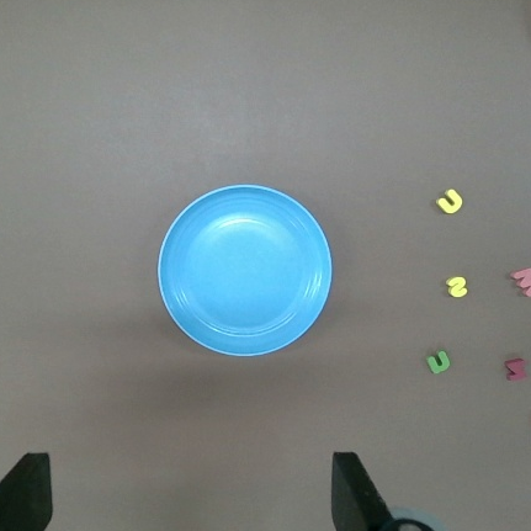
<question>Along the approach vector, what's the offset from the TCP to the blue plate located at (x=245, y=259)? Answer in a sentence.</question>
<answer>The blue plate located at (x=245, y=259) is 40.5 cm ahead.</answer>
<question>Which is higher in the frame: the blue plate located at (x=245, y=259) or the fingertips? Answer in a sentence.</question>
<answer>In the frame, the blue plate located at (x=245, y=259) appears higher than the fingertips.</answer>
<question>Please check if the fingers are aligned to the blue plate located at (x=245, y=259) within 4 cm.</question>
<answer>No.</answer>
